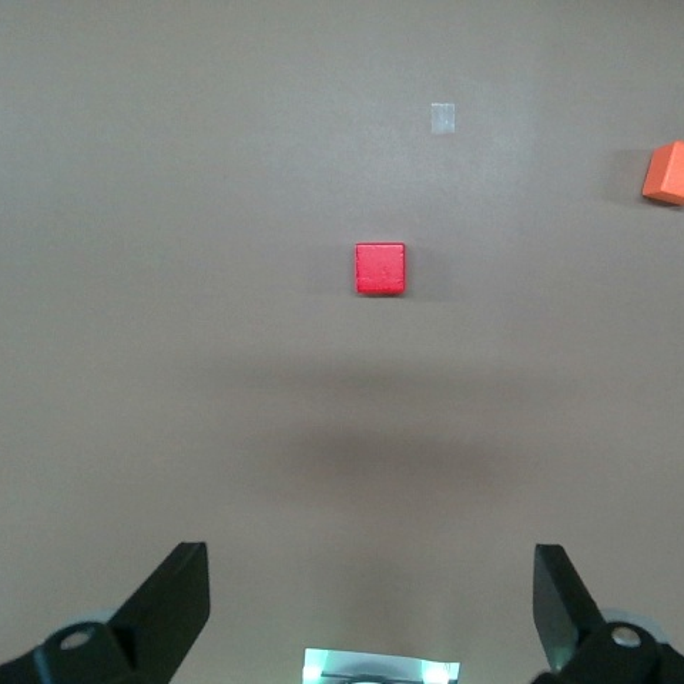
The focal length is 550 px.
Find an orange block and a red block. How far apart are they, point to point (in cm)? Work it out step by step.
Orange block: pixel (683, 170), depth ≈ 53.5 cm
Red block: pixel (379, 260), depth ≈ 54.9 cm
Offset across the image ≈ 30.9 cm
Depth offset = 54.9 - 53.5 = 1.4 cm
Distance = √(offset across the image² + depth offset²) = √(30.9² + 1.4²) = 30.9 cm
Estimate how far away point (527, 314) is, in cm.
60.9
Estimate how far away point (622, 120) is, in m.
0.57
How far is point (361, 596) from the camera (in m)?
0.68
